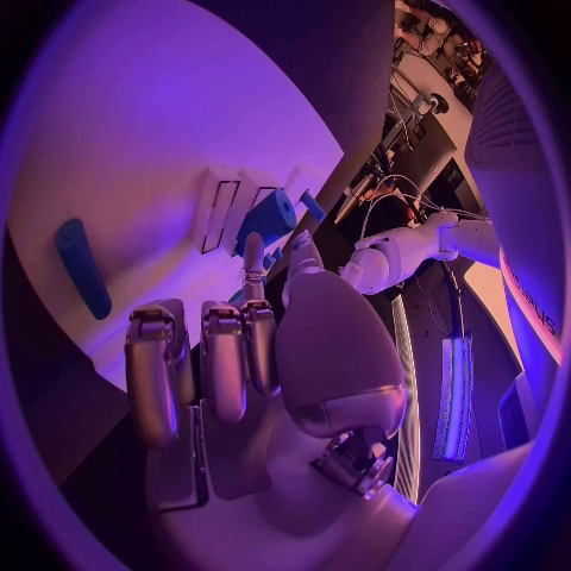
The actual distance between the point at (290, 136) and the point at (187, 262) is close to 128 millimeters.
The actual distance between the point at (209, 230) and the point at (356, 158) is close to 442 millimeters.
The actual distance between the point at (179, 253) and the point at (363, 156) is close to 550 millimeters.
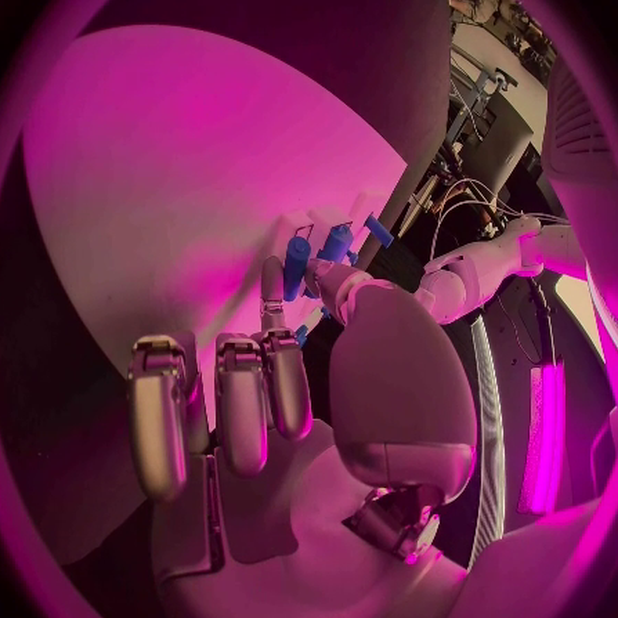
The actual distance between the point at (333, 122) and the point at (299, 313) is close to 219 millimeters.
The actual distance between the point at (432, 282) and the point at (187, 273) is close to 366 millimeters.
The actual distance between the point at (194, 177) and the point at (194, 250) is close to 28 millimeters.
